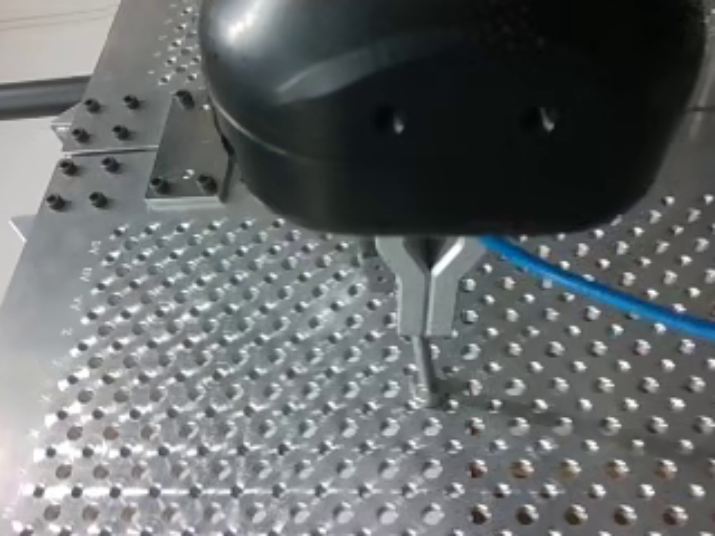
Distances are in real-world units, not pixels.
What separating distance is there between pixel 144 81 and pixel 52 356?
22.5 centimetres

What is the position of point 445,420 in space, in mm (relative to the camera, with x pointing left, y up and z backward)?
(-42, -73, -318)

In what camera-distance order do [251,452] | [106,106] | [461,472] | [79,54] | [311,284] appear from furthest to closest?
[79,54] > [106,106] > [311,284] > [251,452] > [461,472]

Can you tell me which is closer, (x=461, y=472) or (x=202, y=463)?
(x=461, y=472)

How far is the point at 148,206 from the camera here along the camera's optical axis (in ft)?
1.418

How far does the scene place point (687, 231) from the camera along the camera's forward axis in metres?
0.358

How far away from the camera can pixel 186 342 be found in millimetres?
370

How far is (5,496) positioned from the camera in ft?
1.095

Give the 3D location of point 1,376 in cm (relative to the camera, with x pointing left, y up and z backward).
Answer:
(19.5, -5.9, -37.6)

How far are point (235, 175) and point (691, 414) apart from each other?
11.56 inches

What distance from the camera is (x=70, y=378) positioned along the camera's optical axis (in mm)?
367

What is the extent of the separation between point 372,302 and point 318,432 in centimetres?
7.7

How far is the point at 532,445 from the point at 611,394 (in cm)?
4.5

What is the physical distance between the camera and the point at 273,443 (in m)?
0.326

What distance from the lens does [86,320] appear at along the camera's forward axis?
1.277 ft

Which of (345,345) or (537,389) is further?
(345,345)

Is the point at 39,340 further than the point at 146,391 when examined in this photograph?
Yes

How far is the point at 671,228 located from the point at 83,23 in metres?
1.817

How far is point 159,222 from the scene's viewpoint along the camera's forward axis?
0.424 metres

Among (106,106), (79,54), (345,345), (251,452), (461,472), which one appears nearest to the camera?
(461,472)

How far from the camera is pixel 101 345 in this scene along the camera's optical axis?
37.7 centimetres

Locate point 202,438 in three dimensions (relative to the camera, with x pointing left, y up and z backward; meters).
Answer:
(0.076, -0.084, -0.334)

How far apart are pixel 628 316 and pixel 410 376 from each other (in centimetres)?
11.4
